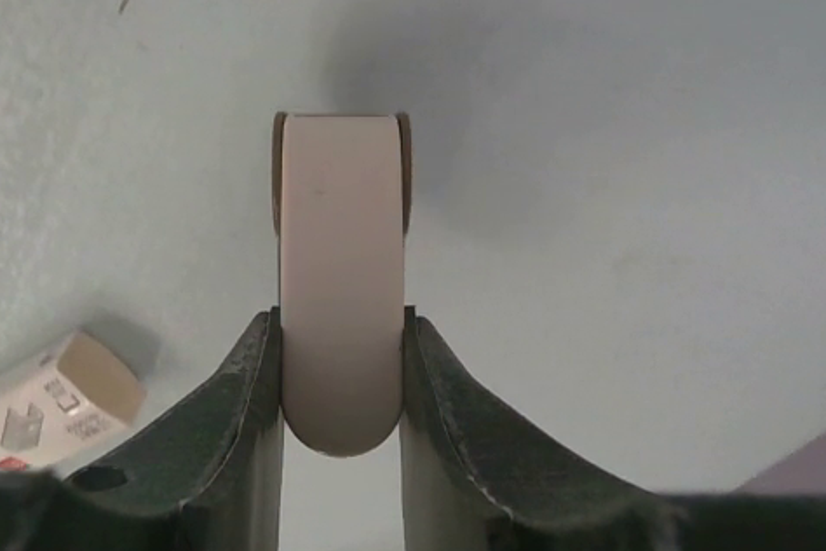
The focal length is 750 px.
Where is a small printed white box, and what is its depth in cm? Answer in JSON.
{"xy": [47, 401], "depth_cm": 21.4}
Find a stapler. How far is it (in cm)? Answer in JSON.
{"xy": [342, 224], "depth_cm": 13.4}
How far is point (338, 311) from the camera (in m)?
0.131
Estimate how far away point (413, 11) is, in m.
0.158
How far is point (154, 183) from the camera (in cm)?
18.8
